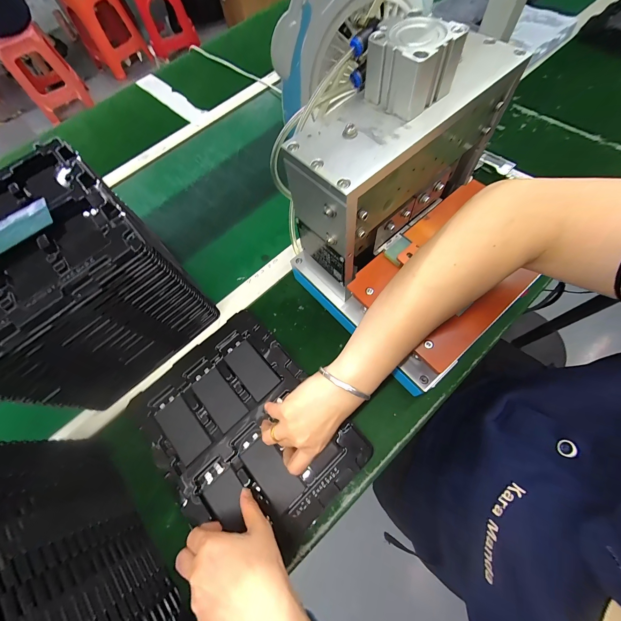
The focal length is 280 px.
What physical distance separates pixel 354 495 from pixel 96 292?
1.211 feet

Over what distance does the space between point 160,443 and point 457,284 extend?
0.404 metres

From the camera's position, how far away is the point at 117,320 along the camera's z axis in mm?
318

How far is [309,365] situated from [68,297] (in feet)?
0.932

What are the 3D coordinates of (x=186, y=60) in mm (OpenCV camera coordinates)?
(-346, -699, 774)

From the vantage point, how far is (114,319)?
1.030 feet

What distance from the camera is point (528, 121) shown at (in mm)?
563

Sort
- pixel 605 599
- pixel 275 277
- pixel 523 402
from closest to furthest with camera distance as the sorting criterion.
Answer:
pixel 605 599, pixel 523 402, pixel 275 277

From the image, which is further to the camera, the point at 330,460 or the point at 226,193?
the point at 226,193

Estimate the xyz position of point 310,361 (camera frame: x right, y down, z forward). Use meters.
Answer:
(0.000, 0.075, 0.404)

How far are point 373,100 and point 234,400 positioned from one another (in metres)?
0.372

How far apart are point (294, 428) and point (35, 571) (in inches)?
9.21

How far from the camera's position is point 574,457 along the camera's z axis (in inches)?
7.77

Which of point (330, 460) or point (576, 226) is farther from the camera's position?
point (330, 460)

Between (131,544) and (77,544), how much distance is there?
2.56 inches

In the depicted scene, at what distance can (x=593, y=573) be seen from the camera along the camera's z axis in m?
0.141

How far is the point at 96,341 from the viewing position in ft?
1.038

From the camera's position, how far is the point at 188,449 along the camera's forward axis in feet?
1.200

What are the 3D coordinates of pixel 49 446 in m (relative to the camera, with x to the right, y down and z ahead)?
(-0.299, 0.155, 0.318)

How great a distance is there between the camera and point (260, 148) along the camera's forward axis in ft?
1.880

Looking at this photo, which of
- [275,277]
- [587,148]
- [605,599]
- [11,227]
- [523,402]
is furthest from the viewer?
[587,148]

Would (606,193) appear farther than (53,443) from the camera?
No

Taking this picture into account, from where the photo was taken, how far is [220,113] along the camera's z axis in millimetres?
650
